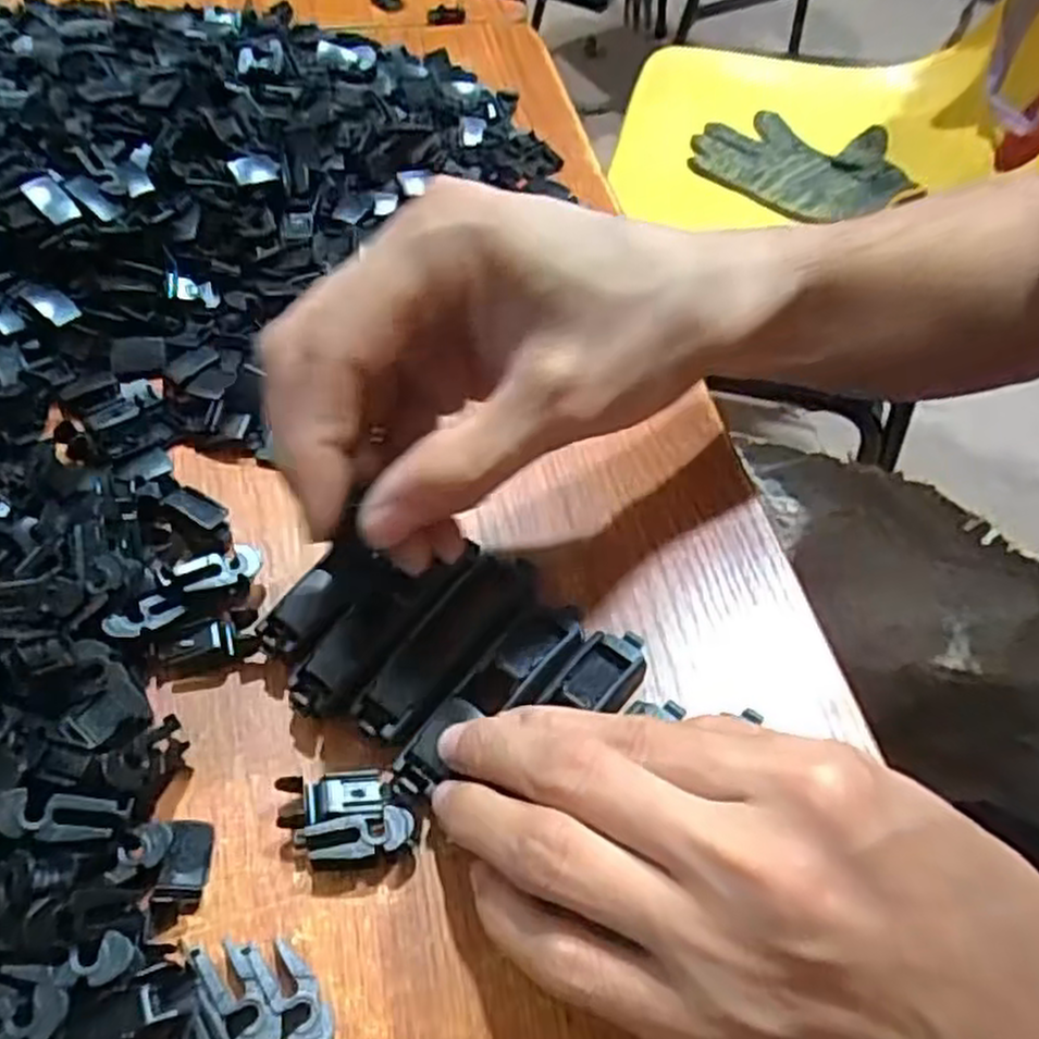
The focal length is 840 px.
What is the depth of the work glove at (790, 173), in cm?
77.1
